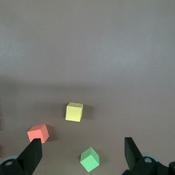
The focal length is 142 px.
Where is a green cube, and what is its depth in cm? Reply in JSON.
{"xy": [89, 159], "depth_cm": 59.4}
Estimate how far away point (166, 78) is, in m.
0.586
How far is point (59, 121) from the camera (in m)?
0.634
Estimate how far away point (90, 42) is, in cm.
57.9
